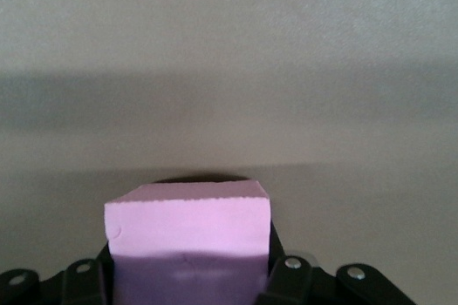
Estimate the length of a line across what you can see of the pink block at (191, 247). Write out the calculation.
True size ≈ 5.6 cm
Edge pixels: (109, 247), (268, 247)
Size in pixels = 268 - 109 = 159 px
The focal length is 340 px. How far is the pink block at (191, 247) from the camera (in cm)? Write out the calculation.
Distance from the camera = focal length × true size / size in pixels = 340 × 5.6 / 159 = 12.0 cm
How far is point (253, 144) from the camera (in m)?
0.177
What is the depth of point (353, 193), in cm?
18.3
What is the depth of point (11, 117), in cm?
17.4
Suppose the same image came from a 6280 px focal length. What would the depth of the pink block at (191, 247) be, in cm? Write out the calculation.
Distance from the camera = focal length × true size / size in pixels = 6280 × 5.6 / 159 = 221.2 cm
